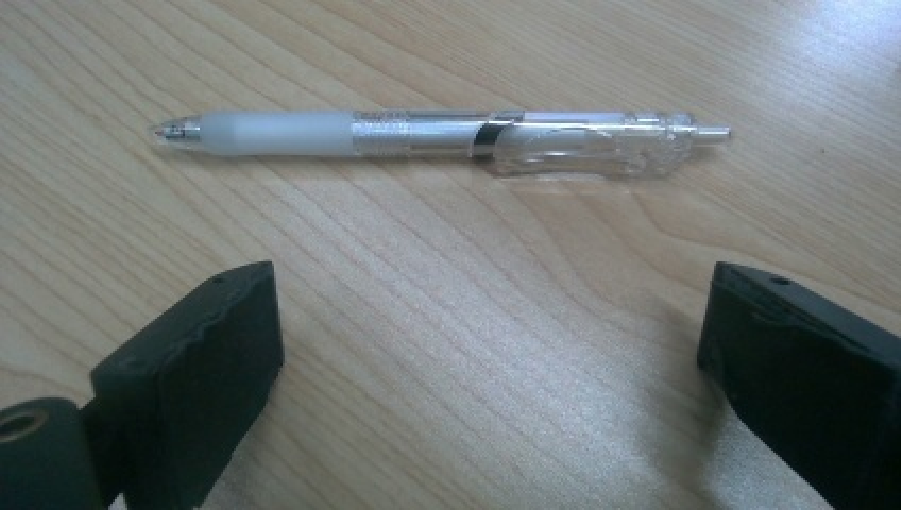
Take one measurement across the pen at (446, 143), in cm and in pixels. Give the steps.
Actual size ≈ 14.4 cm
Edges: (162, 143), (719, 143)
Apparent size = 719 − 162 = 557 px
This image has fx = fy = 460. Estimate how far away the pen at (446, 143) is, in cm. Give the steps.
Distance from the camera = focal length × actual size / apparent size = 460 × 14.4 / 557 = 11.9 cm
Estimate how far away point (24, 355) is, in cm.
10.0
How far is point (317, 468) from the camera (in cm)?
9.0
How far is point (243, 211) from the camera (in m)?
0.116
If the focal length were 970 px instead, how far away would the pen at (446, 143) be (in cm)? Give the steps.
Distance from the camera = focal length × actual size / apparent size = 970 × 14.4 / 557 = 25.1 cm
